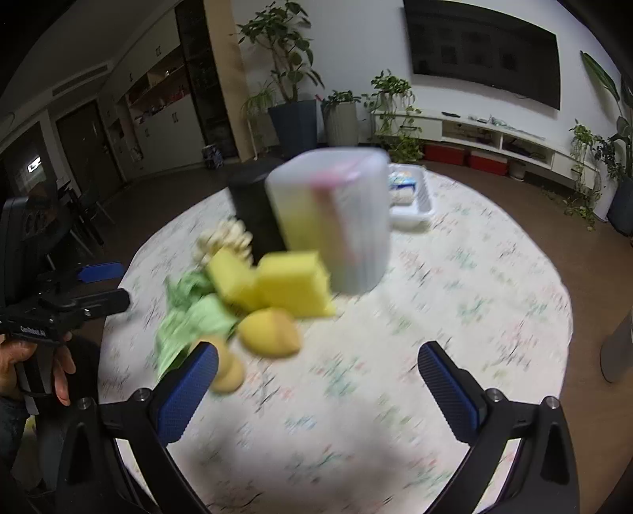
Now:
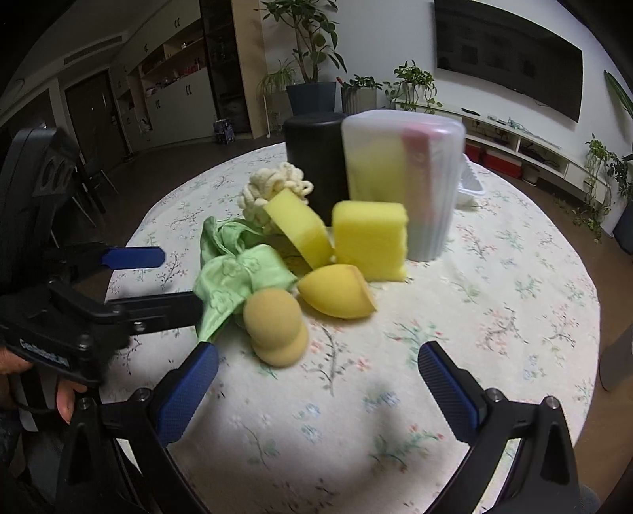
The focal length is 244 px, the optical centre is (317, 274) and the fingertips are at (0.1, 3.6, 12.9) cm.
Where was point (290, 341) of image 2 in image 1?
[224, 376]
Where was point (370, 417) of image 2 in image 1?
[290, 437]
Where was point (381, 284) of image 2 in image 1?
[311, 322]
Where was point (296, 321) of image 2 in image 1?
[227, 360]
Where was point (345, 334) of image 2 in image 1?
[275, 368]
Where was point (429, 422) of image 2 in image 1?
[341, 444]
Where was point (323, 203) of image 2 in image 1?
[269, 247]
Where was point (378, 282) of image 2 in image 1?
[309, 320]
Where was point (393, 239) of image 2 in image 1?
[308, 286]
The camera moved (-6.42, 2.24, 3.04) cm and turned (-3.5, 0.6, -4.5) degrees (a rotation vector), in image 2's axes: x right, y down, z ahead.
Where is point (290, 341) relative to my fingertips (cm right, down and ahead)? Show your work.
Same point in image 1: (224, 376)
Lens distortion: too large to triangulate
Depth ≈ 14.0 cm
Right of the camera ≈ -1.6 cm
Down from the camera ≈ 4.0 cm
From the fingertips = (right, down, depth) - fingertips = (-1.6, 4.0, 14.0) - (0.1, 3.6, 12.9) = (-1.7, 0.4, 1.1) cm
Would the fingertips close on that exact spot? maybe
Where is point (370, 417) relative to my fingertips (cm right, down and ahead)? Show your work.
Same point in image 1: (290, 437)
Lens distortion: too large to triangulate
Depth ≈ 12.9 cm
Right of the camera ≈ 3.3 cm
Down from the camera ≈ 8.8 cm
From the fingertips = (right, down, depth) - fingertips = (3.3, 8.8, 12.9) - (0.1, 3.6, 12.9) = (3.2, 5.2, 0.0) cm
Would the fingertips close on that exact spot? no
